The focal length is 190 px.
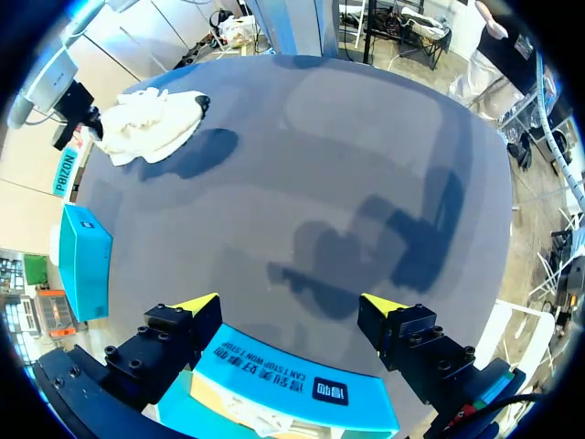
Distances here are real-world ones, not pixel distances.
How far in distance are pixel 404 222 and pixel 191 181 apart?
0.411m

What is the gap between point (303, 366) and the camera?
0.835 feet

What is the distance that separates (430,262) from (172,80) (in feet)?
2.953

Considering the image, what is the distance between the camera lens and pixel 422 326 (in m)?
0.063

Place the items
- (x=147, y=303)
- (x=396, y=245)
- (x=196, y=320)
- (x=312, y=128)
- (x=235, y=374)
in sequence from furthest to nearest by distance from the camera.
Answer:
(x=147, y=303), (x=312, y=128), (x=396, y=245), (x=235, y=374), (x=196, y=320)

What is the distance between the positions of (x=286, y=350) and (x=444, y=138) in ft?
1.685

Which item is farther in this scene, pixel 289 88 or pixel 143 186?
pixel 143 186

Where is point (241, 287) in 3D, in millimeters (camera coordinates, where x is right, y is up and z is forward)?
(-85, -109, 313)

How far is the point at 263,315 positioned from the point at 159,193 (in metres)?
0.357

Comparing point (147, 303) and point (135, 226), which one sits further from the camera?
point (135, 226)

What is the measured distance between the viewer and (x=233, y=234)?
1.074ft

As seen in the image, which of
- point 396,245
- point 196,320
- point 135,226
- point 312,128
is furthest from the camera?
point 135,226

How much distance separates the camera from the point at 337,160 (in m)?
0.310

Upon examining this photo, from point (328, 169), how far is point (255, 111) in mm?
206

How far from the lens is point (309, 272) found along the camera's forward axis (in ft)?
0.974

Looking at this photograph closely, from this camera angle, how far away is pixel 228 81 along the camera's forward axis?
38.5 cm

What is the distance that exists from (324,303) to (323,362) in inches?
4.61

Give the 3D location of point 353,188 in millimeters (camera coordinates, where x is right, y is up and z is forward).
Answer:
(101, 57, 300)

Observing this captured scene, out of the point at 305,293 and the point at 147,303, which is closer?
the point at 305,293

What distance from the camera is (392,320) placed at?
7.1cm

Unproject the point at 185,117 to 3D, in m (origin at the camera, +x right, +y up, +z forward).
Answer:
(-0.150, 0.151, 0.214)

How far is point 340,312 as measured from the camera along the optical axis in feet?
0.918

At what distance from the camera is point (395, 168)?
0.290 meters
